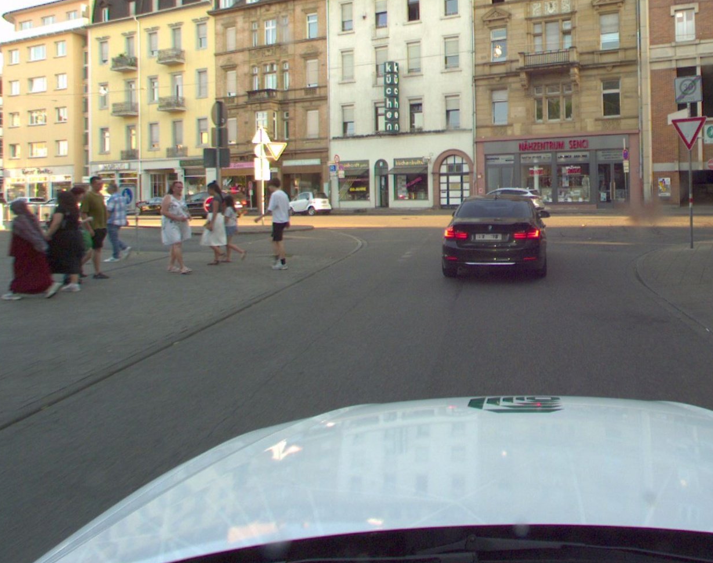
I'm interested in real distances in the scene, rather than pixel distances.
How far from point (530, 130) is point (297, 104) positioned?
61.5 feet

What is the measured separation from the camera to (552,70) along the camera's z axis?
3080 cm

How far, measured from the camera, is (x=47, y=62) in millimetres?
60817

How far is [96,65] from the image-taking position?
186 feet

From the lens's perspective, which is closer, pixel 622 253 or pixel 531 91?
pixel 622 253

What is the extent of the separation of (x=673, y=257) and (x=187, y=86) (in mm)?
47310

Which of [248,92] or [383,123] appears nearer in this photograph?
[383,123]

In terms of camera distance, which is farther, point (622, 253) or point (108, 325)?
point (622, 253)

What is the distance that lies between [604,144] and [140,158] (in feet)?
133

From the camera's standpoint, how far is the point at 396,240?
17466mm

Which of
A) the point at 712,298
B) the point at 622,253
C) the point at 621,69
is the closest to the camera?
the point at 712,298

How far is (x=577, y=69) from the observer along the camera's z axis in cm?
2985

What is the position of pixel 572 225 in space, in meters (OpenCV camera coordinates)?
(7.65, -1.82, 18.90)

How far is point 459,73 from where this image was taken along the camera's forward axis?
35.1m

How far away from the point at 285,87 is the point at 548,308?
135 ft

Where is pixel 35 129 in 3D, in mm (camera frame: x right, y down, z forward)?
(-29824, -15086, 62907)

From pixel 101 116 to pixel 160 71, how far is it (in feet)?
27.9

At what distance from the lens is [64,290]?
10.2m

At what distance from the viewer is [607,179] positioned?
36724mm

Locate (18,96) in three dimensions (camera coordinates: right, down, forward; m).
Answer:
(-32.07, -18.61, 64.05)

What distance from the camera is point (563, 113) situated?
103ft

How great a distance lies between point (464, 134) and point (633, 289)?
96.7 ft

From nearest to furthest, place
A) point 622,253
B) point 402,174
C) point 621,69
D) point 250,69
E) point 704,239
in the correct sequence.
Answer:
point 622,253
point 704,239
point 621,69
point 402,174
point 250,69
